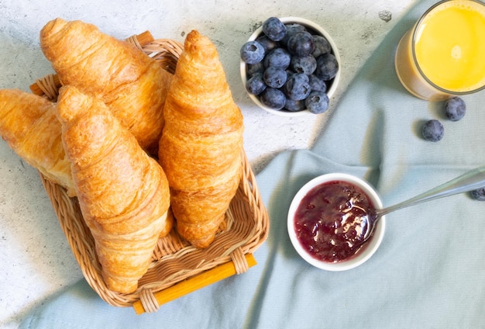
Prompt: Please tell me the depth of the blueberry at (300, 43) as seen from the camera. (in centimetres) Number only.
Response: 48.2

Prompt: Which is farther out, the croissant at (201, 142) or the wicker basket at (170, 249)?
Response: wicker basket

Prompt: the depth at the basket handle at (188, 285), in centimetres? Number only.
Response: 48.0

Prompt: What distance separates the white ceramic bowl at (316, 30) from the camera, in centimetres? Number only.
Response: 50.6

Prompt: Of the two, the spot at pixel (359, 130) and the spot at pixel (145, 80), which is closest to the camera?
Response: spot at pixel (145, 80)

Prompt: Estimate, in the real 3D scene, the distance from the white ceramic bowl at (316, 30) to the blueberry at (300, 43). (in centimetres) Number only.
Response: 3.0

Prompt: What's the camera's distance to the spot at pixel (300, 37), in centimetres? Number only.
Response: 48.4

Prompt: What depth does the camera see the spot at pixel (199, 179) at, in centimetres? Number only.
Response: 45.9

